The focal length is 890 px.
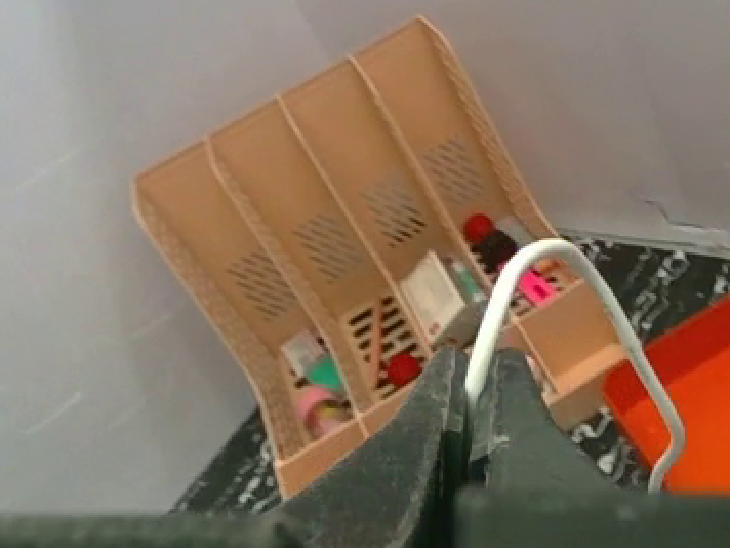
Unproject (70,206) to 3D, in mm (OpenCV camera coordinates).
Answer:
(-268, -64, 889)

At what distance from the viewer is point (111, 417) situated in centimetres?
95.0

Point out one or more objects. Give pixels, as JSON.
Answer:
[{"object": "white cable", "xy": [499, 300]}]

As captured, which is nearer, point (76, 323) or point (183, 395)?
point (76, 323)

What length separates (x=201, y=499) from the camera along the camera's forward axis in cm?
95.0

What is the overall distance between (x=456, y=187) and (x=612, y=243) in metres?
0.183

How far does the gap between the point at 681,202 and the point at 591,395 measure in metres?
0.240

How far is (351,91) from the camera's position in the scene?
2.923 ft

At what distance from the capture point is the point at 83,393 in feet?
3.041

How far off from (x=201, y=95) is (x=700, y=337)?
560 millimetres

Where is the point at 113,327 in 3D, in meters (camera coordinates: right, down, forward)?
(-0.242, 0.052, 0.936)

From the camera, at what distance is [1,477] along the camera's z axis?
0.888 metres

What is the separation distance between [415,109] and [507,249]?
0.590 feet

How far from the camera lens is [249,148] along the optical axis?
0.898 m

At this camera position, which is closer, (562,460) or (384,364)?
(562,460)

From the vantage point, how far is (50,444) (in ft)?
2.996

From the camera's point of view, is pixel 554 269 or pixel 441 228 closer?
pixel 554 269

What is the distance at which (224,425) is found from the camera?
1.016 m
